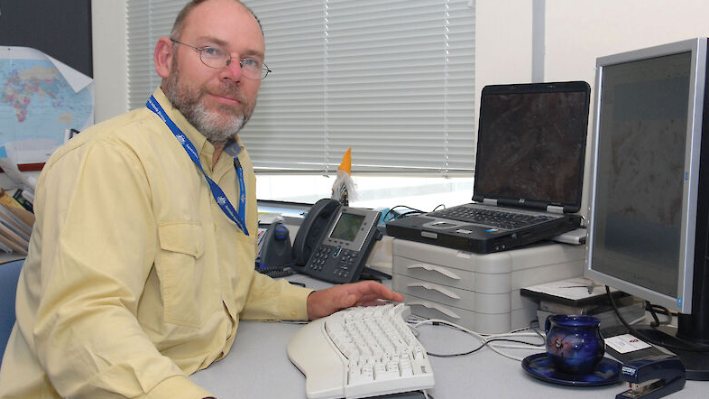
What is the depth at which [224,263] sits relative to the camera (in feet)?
4.60

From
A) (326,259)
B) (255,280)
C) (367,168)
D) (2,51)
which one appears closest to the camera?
(255,280)

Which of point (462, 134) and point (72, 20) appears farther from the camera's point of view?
point (72, 20)

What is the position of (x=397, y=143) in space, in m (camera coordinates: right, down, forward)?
(0.14, -0.19, 2.21)

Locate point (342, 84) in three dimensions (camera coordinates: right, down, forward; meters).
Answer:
(-0.04, -0.41, 2.34)

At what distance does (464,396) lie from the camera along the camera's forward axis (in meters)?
1.06

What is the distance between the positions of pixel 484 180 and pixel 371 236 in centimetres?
35

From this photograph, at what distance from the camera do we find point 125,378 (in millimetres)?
950

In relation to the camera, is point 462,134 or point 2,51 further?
point 2,51

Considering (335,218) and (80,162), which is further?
(335,218)

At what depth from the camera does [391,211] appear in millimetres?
2078

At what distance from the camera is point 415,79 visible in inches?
84.5

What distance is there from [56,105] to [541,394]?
256 cm

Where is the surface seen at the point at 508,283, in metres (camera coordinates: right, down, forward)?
(0.32, 0.17, 1.36)

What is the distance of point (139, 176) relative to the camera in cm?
112

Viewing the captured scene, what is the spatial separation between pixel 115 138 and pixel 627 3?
122cm

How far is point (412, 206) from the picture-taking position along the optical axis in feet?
7.23

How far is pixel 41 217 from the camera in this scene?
1.14m

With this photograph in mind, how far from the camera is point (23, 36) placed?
9.28 ft

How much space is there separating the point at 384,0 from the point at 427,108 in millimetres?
402

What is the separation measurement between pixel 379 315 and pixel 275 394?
32 centimetres

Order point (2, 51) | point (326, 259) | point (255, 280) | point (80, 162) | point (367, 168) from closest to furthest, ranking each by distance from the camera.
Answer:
1. point (80, 162)
2. point (255, 280)
3. point (326, 259)
4. point (367, 168)
5. point (2, 51)

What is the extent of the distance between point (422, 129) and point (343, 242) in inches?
19.6
